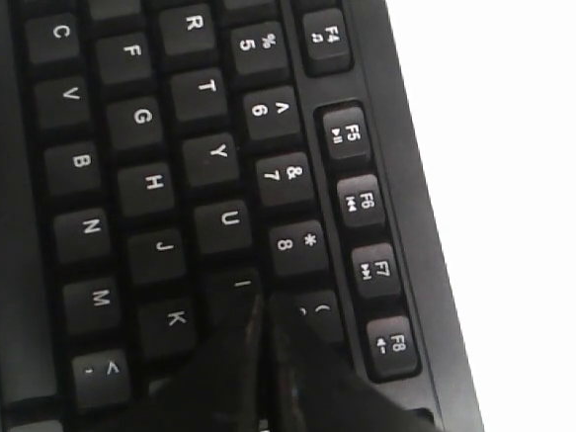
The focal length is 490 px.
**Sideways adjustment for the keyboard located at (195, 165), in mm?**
Left 19 mm.

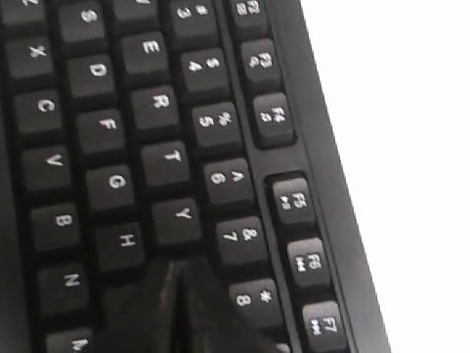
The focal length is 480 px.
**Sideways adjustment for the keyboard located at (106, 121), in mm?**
Left 23 mm.

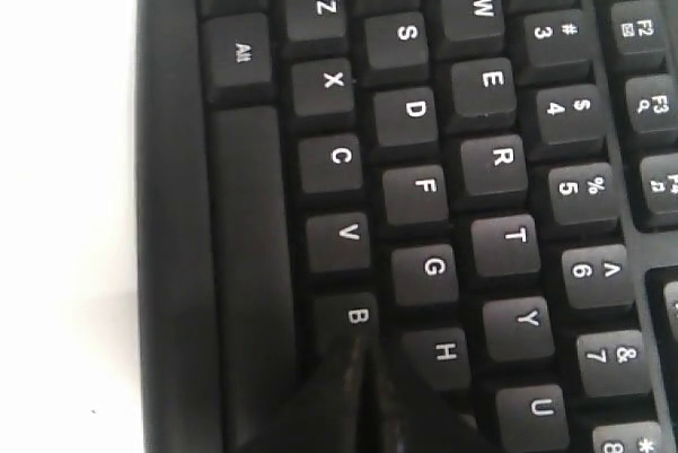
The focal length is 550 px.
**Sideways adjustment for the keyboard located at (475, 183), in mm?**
Right 25 mm.

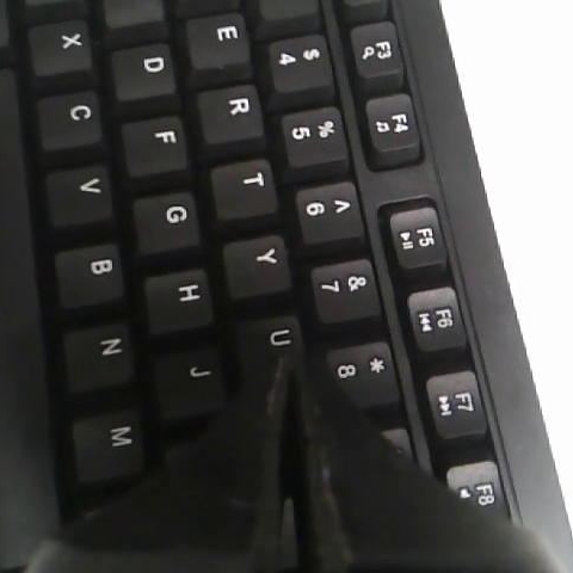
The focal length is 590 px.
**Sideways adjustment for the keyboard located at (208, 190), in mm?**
Left 19 mm.

